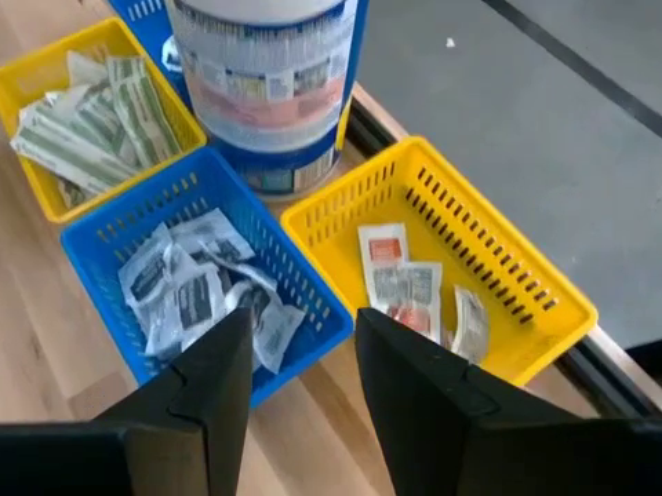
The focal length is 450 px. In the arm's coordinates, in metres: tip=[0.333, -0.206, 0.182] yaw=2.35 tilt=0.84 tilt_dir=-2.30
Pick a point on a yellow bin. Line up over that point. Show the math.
Yellow bin: at (439, 276)
Where the gripper would land: (305, 417)
Offset right in the picture ≈ 0.094 m
Offset up in the picture ≈ 0.088 m
Picture right, in the arm's axes = (cos(yaw), sin(yaw)) = (cos(2.35), sin(2.35)) = (-0.703, 0.711)
Picture up, in the arm's axes = (-sin(yaw), cos(yaw)) = (-0.711, -0.703)
Move = offset right × picture right + offset up × picture up = 0.094 × (-0.703, 0.711) + 0.088 × (-0.711, -0.703) = (-0.129, 0.005) m
New position = tip + move = (0.333, -0.206) + (-0.129, 0.005) = (0.204, -0.201) m
Distance to move = √((-0.129)² + 0.005²) = 0.129 m
Lined up already (within 0.02 m)? 0.129 ≥ 0.02, so no
